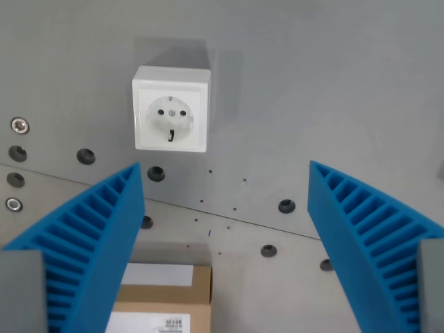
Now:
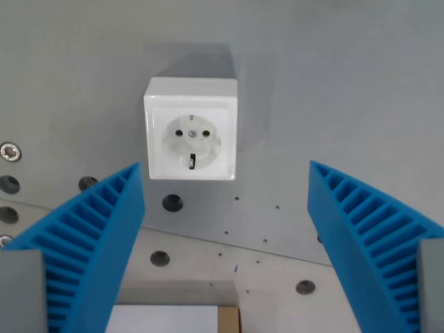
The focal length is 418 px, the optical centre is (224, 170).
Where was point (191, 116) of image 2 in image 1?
[170, 98]
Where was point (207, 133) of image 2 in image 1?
[184, 113]
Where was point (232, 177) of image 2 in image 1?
[204, 150]
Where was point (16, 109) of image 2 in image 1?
[26, 89]
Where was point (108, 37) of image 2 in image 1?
[104, 32]
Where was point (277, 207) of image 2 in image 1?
[244, 180]
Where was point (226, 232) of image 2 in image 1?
[201, 201]
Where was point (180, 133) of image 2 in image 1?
[162, 112]
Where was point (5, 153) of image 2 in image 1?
[15, 127]
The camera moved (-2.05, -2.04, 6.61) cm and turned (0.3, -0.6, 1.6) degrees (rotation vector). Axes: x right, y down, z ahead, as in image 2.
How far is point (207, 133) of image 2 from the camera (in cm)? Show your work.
In image 1: (184, 113)
Lens distortion: small
With the camera's turn undone = (184, 113) rotated by (-0.3, 0.6, -1.6) degrees = (187, 116)
Shift in x = 187 - 207 = -20 px
Pixels from centre = 187 - 224 = -37 px
Depth = (focal length * move right - pixels from centre * move ahead) / shift = (418 * (-2.05) - (-37) * 6.61) / (-20) = (-856.9 - (-244.57)) / (-20) = -612.33 / (-20) = 30.6 cm
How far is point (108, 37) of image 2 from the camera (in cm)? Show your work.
In image 1: (104, 32)
Lens distortion: small
With the camera's turn undone = (104, 32) rotated by (-0.3, 0.6, -1.6) degrees = (105, 38)
Shift in x = 105 - 108 = -3 px, too small to triangulate
Depth by eye ~ 29.8 cm
